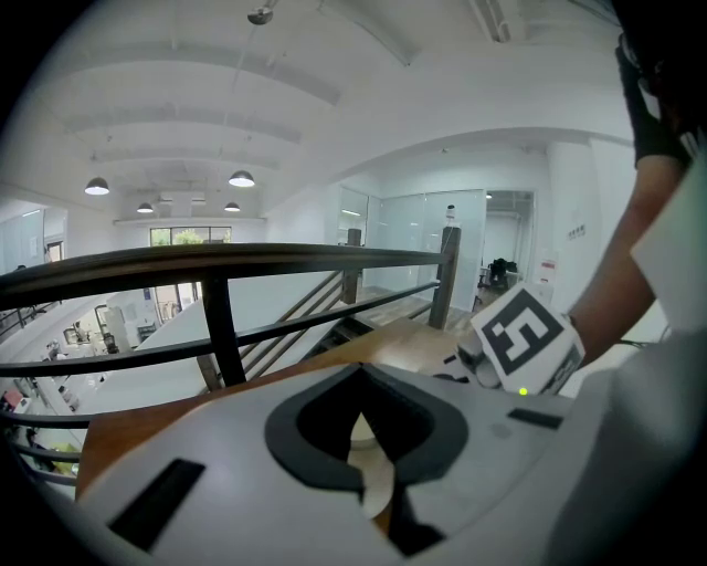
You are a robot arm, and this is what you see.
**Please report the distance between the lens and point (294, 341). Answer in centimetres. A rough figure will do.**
Around 198 centimetres

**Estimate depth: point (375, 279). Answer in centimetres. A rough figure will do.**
Around 418 centimetres

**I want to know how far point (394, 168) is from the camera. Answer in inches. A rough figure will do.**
Around 137 inches

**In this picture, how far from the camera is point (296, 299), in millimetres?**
Around 2057 millimetres

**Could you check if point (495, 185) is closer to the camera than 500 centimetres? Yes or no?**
Yes

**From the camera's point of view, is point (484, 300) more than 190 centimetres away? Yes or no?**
Yes

